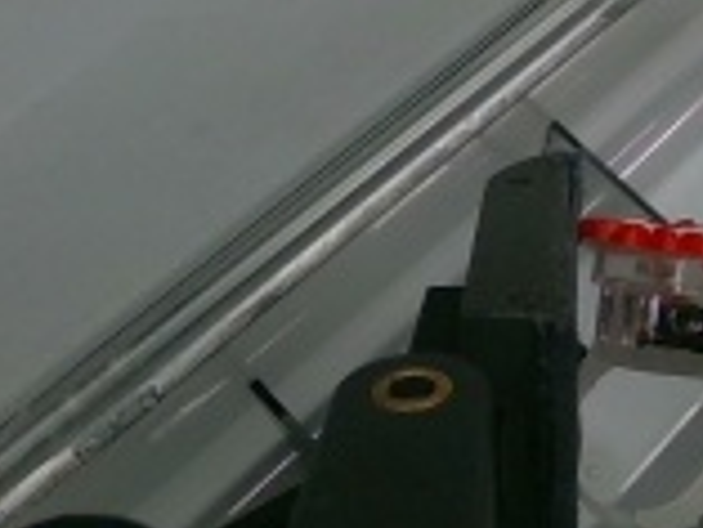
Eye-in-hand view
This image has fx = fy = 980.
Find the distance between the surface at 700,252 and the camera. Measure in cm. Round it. 8 centimetres.
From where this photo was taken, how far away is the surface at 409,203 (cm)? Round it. 16 centimetres.
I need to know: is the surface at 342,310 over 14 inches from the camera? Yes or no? No.
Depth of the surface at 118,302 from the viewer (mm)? 173 millimetres.
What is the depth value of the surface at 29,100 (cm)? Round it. 19 centimetres.
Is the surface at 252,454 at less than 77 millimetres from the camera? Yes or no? No.
